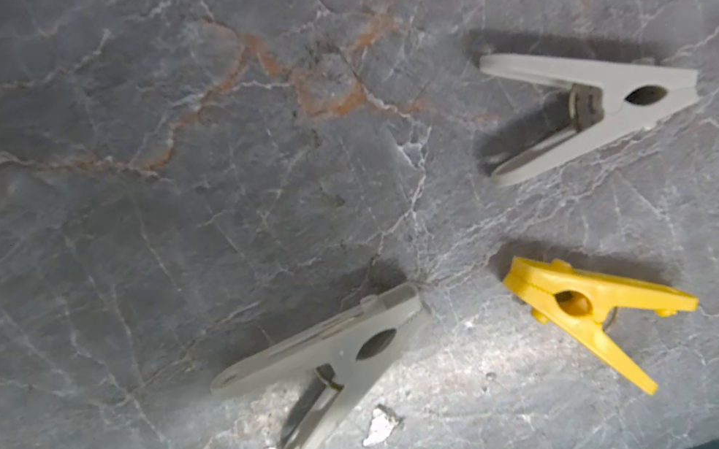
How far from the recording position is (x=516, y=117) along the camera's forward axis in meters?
0.125

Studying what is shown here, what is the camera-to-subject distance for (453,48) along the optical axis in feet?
0.395

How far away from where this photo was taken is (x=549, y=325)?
13.7cm

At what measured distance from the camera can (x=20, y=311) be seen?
11.8 centimetres

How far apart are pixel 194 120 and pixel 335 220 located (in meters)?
0.039

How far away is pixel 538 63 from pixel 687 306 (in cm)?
7.6

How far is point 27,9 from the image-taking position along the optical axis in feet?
0.354

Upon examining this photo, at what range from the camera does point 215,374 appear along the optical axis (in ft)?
0.415

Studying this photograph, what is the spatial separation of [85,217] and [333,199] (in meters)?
0.057

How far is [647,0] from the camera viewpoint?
0.409ft

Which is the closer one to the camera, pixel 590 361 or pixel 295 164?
pixel 295 164

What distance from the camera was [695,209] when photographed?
0.449 feet

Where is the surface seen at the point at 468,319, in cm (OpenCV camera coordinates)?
(3.0, 2.5, 13.3)

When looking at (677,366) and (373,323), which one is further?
(677,366)

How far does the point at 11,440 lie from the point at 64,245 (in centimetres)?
4.8

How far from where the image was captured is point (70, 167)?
0.114 meters

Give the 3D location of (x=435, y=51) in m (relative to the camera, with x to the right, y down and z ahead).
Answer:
(0.019, -0.040, 0.120)

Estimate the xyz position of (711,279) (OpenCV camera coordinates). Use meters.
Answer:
(0.106, 0.016, 0.142)

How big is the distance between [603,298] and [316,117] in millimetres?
86

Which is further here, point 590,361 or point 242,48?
point 590,361

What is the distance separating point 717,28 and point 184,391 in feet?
0.548
